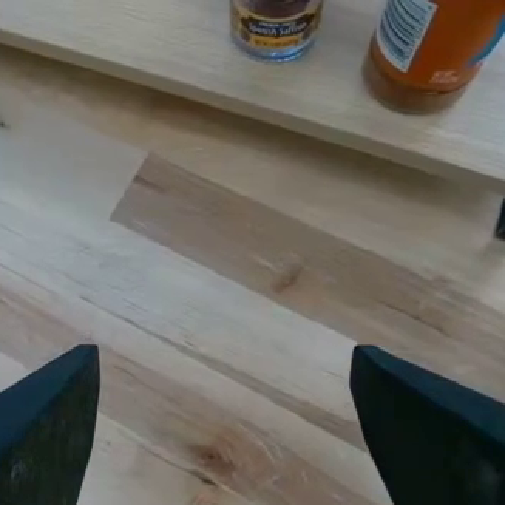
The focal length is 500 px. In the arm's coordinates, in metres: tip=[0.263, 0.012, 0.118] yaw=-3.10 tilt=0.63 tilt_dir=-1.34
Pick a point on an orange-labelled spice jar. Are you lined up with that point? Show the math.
Orange-labelled spice jar: at (437, 36)
Where the gripper would land if lowered vertically: (242, 392)
Offset right in the picture ≈ 0.073 m
Offset up in the picture ≈ 0.117 m
Picture right, in the arm's axes = (cos(yaw), sin(yaw)) = (cos(-3.10), sin(-3.10)) = (-0.999, -0.042)
Picture up, in the arm's axes = (-sin(yaw), cos(yaw)) = (0.042, -0.999)
Move = offset right · picture right + offset up · picture up = 0.073 · (-0.999, -0.042) + 0.117 · (0.042, -0.999) = (-0.068, -0.120) m
New position = tip + move = (0.263, 0.012) + (-0.068, -0.120) = (0.195, -0.108) m
Distance to move = √((-0.068)² + (-0.120)²) = 0.138 m
Lined up (within 0.02 m)? 0.138 ≥ 0.02, so no
